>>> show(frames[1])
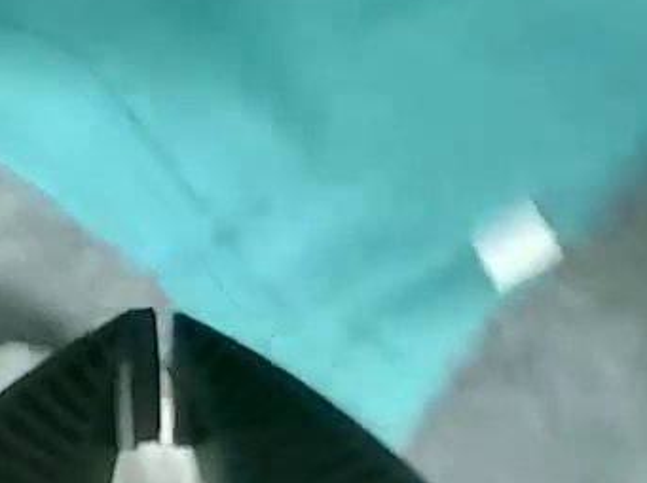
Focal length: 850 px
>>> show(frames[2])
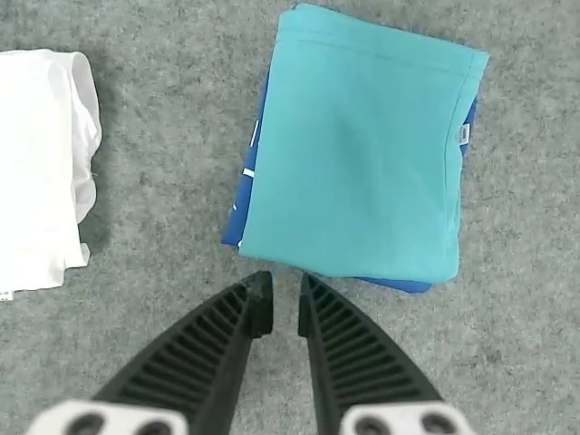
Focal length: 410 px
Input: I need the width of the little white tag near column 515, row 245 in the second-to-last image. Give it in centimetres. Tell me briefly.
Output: Around 1.6cm across.
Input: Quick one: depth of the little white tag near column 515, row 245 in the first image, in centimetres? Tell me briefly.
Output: 18.1cm.
